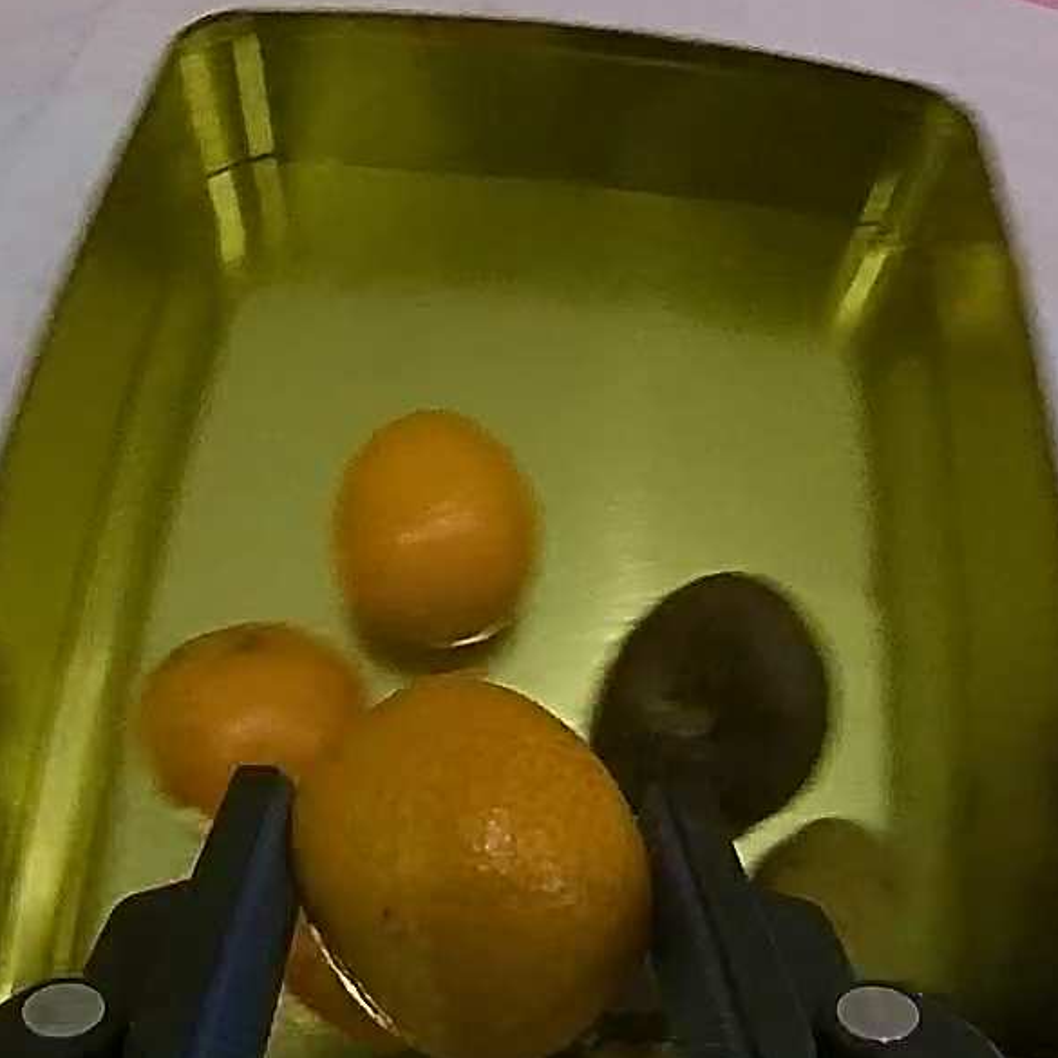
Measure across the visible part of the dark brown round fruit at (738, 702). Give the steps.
Physical size ≈ 3.8 cm
Edges: (616, 656), (828, 736)
Size in the image = √((828 − 616)² + (736 − 656)²) = 227 px
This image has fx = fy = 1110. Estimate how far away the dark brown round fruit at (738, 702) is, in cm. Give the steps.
Distance = focal length × physical size ÷ size in the image = 1110 × 3.8 ÷ 227 = 18.6 cm
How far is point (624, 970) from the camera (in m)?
0.102
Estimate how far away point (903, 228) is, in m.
0.240
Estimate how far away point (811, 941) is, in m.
0.085
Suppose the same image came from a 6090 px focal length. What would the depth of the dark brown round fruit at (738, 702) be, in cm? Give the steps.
Distance = focal length × physical size ÷ size in the image = 6090 × 3.8 ÷ 227 = 101.9 cm
